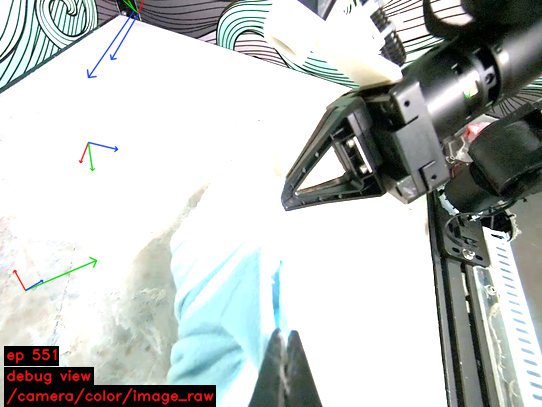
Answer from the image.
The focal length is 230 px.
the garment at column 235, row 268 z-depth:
13 cm
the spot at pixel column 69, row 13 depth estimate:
50 cm
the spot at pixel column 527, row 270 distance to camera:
32 cm
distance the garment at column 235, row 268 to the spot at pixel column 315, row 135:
11 cm
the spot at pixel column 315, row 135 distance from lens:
18 cm
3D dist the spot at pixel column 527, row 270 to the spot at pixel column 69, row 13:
94 cm
